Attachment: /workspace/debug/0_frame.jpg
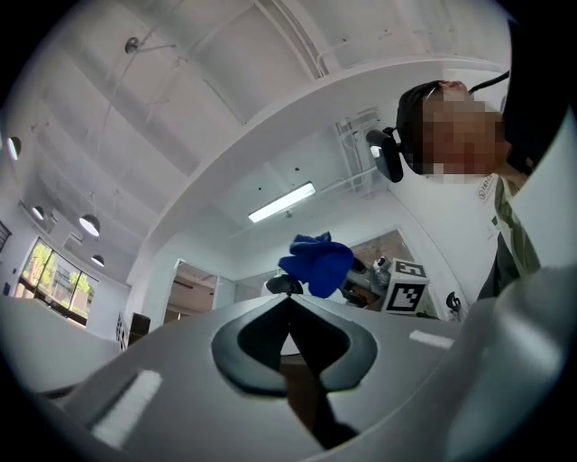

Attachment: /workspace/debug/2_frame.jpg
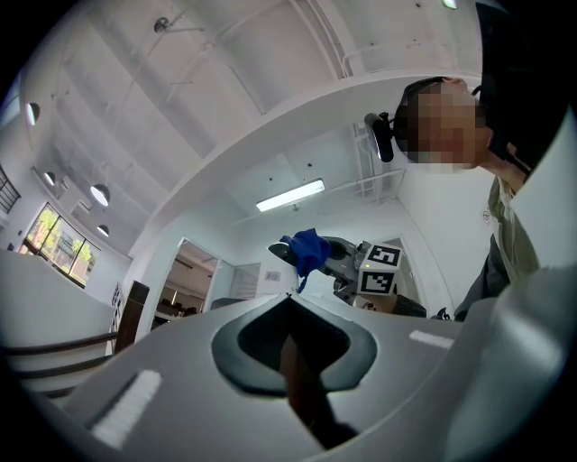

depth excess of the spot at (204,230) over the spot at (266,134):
79.7 in
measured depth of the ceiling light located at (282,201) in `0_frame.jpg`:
87.6 in
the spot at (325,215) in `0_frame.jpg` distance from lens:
116.9 in
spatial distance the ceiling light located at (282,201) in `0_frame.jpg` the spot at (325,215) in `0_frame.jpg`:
47.1 in
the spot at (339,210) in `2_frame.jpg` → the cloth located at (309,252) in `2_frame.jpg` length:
115.6 in
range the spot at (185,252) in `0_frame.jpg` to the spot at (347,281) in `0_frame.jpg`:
123.4 in
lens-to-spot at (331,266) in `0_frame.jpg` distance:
7.9 in
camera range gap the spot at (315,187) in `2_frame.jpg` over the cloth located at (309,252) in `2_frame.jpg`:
72.1 in
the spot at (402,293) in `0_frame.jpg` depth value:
6.2 in
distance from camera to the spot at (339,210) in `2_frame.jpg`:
115.7 in
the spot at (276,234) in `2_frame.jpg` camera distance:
127.7 in
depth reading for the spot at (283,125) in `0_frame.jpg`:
26.2 in
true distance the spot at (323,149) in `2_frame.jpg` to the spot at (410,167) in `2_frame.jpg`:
59.8 in
